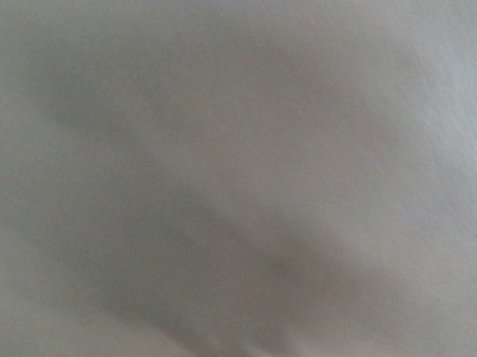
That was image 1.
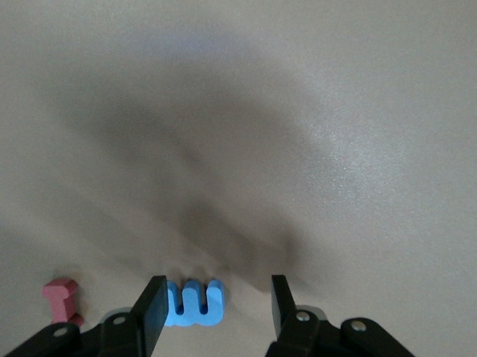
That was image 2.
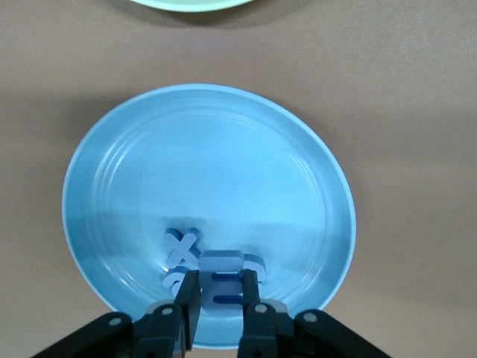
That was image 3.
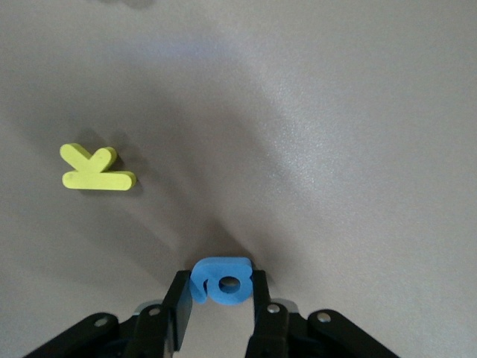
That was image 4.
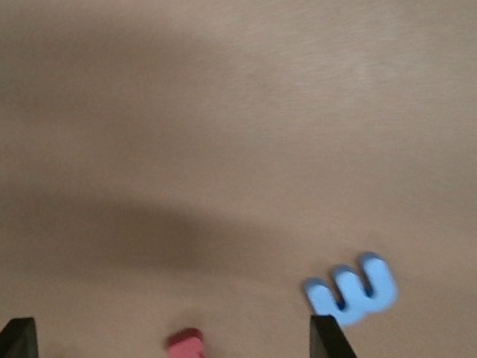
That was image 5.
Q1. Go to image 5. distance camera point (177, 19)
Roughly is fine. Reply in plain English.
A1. 200 mm.

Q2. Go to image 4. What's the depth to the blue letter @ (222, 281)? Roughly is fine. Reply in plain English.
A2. The camera is 157 mm from the blue letter @ (222, 281).

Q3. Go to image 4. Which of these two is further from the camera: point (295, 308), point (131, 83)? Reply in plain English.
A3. It would be point (295, 308).

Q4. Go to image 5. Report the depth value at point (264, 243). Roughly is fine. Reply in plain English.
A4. Its depth is about 230 mm.

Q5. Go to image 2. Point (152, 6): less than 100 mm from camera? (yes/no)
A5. No.

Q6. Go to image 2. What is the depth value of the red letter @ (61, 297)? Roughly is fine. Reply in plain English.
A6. Roughly 168 mm.

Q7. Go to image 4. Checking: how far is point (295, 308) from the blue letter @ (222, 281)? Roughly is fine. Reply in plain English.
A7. About 44 mm apart.

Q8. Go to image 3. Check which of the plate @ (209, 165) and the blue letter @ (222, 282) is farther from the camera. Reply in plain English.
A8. That would be the plate.

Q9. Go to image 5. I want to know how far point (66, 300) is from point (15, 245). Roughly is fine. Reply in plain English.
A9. It comes to 35 mm.

